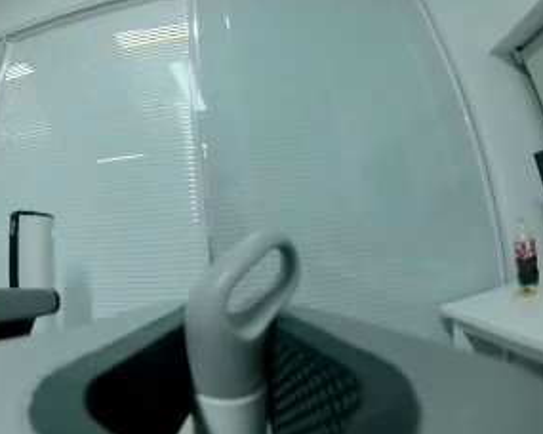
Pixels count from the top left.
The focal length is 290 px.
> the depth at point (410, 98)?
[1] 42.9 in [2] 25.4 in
[1] 42.9 in
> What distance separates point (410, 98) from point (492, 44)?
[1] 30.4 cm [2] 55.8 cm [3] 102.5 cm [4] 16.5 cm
[2] 55.8 cm
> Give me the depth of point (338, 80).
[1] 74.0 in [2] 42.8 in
[2] 42.8 in
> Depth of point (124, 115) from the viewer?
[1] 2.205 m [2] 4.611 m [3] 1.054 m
[3] 1.054 m
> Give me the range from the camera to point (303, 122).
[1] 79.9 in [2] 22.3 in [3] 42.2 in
[3] 42.2 in
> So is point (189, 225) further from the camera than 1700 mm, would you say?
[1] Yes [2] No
[2] No
